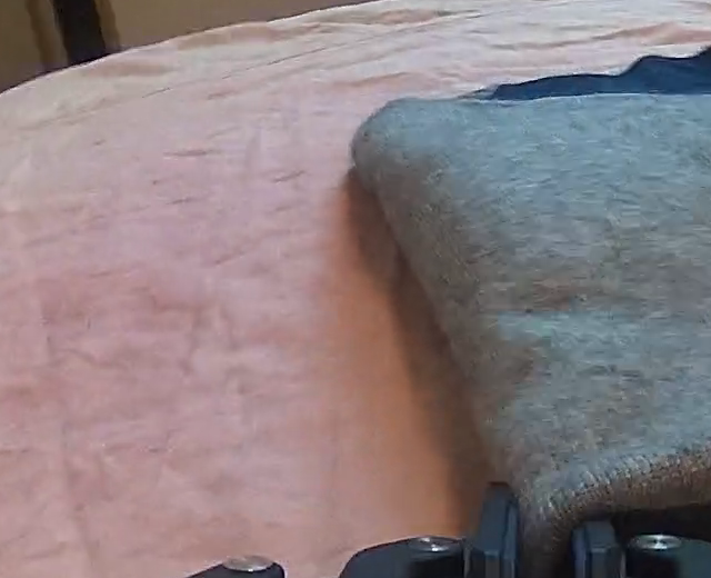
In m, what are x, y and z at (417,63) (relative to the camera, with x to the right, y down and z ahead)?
(0.035, -0.139, 0.500)

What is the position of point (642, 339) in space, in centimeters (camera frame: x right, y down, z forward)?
(5.6, 1.0, 15.6)

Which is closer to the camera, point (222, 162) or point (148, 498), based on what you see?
point (148, 498)

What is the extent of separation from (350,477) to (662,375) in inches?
3.47

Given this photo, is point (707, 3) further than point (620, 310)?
Yes

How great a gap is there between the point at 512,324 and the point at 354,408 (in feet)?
0.24

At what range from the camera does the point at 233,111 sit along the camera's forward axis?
1.602 ft

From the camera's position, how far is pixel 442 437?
0.684 ft

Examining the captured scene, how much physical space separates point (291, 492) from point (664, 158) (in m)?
0.13

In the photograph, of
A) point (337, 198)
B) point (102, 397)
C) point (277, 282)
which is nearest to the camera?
point (102, 397)

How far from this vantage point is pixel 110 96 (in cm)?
59.1

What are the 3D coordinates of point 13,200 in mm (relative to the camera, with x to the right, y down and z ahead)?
(-194, -49, 437)

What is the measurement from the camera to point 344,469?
0.678ft

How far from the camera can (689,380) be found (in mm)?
144

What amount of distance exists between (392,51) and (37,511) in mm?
403

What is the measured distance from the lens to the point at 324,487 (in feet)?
0.67

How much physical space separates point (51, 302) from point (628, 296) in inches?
9.32

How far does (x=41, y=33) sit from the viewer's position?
1.19 m

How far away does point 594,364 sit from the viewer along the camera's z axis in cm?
15.2

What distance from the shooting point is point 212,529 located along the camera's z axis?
0.646 feet

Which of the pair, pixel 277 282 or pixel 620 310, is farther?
pixel 277 282

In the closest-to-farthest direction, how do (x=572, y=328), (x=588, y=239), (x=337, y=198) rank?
(x=572, y=328) → (x=588, y=239) → (x=337, y=198)

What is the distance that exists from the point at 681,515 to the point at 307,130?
34.2 centimetres
